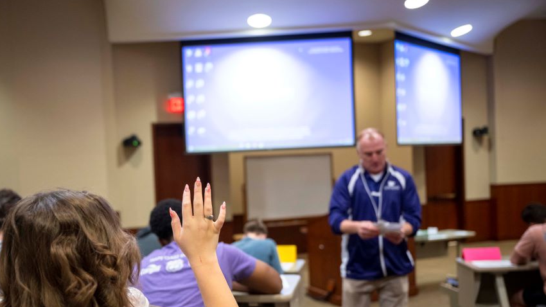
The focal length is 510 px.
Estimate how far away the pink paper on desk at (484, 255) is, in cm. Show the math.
Edges: (461, 254), (501, 253)
Physical size ≈ 27.8 cm
Apparent size = √((501 − 461)² + (254 − 253)²) = 40 px
Depth = focal length × physical size / apparent size = 510 × 27.8 / 40 = 354.4 cm
